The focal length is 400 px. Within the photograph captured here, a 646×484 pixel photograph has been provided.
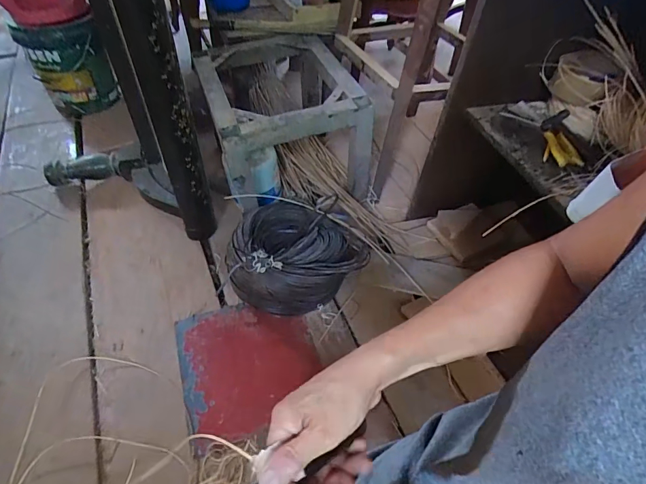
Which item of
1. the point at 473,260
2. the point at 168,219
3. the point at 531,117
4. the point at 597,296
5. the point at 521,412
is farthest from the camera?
the point at 168,219

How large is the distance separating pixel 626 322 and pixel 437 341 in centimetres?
16.0

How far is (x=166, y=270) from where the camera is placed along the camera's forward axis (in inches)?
42.03

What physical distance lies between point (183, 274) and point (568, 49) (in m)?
1.03

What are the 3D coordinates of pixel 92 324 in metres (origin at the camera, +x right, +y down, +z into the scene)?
(-0.562, 0.202, 0.976)

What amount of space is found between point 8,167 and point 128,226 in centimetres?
50.7

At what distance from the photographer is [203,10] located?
1819 millimetres

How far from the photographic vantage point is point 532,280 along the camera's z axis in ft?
1.17

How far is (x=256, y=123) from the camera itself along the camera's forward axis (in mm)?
942

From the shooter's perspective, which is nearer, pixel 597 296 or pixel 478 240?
pixel 597 296

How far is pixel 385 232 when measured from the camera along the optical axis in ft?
3.58

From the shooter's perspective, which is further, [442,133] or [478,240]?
[478,240]

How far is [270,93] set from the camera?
1.53 metres

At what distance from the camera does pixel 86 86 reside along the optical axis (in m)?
1.47

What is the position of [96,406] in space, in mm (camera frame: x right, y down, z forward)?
(-480, 347, 845)

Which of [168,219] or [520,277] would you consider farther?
[168,219]

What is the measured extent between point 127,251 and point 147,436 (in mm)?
521

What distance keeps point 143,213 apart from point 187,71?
0.83m

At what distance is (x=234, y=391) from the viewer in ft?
2.86

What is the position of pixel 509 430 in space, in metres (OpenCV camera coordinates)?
(0.145, 0.147, 0.311)

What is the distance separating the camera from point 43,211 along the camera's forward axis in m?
1.18

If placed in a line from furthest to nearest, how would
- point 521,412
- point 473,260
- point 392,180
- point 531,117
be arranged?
point 392,180 > point 473,260 > point 531,117 > point 521,412

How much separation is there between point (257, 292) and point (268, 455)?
25.16 inches
